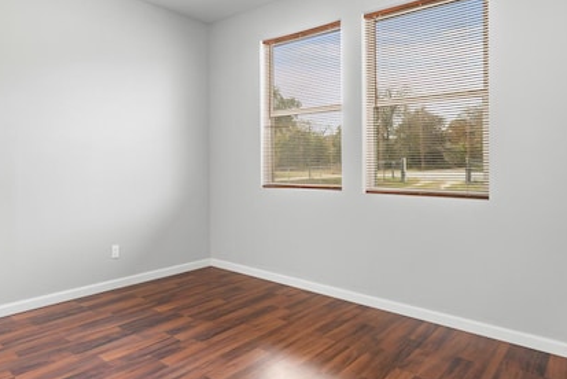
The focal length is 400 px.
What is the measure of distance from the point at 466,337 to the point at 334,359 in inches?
40.7

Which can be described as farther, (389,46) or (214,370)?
(389,46)

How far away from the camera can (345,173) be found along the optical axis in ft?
12.0

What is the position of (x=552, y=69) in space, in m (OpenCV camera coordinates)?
(1.66, -0.76, 2.76)

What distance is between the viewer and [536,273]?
288 centimetres

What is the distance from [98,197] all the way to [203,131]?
4.97ft

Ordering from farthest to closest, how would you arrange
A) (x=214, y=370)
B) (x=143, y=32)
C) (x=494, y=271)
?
(x=143, y=32)
(x=494, y=271)
(x=214, y=370)

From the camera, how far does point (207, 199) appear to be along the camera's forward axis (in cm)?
466

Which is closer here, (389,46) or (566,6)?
(566,6)

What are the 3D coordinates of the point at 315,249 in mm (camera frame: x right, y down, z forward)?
(270, 553, 3866)

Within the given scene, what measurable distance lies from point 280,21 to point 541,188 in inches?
103

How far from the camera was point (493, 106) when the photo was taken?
116 inches

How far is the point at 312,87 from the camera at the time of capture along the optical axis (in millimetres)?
3924

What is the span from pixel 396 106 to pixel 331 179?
85cm

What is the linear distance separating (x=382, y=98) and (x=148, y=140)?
2270 millimetres

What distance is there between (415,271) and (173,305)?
197cm

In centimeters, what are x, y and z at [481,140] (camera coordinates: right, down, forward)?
(138, -36, 308)

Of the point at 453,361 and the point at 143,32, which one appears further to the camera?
the point at 143,32

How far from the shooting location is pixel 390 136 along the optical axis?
3479mm

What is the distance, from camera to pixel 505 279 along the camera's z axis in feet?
9.75

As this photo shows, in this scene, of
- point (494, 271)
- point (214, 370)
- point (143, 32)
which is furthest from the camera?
point (143, 32)

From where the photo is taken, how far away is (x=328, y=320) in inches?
126

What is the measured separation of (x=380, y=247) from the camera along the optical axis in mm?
3486
